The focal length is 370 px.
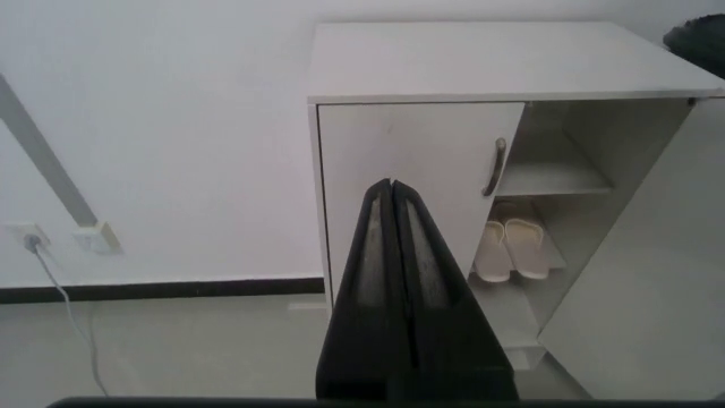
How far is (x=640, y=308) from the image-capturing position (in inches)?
24.77

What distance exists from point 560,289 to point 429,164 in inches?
20.43

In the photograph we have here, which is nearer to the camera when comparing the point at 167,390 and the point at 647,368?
the point at 647,368

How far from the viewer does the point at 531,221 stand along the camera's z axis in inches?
31.68

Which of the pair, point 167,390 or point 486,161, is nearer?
point 486,161

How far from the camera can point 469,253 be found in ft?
1.98

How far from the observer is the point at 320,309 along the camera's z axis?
105.9 cm

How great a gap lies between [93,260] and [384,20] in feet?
3.04

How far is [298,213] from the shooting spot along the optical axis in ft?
2.91

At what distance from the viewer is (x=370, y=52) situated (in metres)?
0.49

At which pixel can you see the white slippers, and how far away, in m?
(519, 247), 0.785 m

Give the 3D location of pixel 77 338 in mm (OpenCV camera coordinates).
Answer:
(-769, 355, 997)

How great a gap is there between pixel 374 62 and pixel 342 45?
0.253ft

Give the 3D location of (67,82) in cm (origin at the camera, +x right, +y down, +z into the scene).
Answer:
(-51.6, -22.0, 64.7)

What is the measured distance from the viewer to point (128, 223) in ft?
2.88

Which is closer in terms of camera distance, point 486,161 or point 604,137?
point 486,161

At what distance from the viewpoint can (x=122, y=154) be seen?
75.1 cm

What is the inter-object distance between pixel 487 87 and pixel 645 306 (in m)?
0.50
